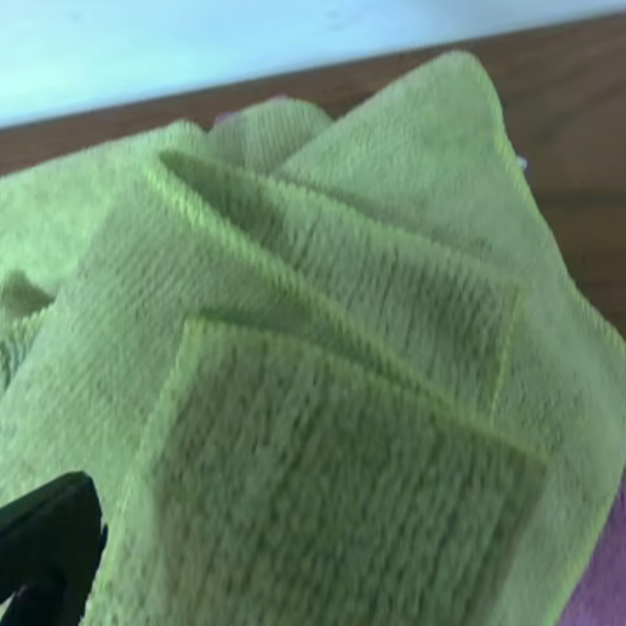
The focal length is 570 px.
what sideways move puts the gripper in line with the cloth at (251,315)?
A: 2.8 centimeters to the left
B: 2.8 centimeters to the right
A
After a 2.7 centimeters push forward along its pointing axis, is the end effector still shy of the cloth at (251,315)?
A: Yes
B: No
A
